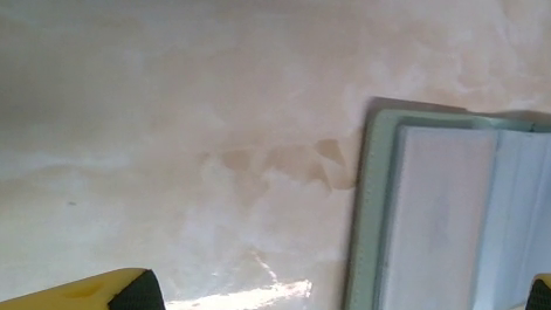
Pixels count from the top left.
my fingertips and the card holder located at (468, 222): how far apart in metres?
0.133
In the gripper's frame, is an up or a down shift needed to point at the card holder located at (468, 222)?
down
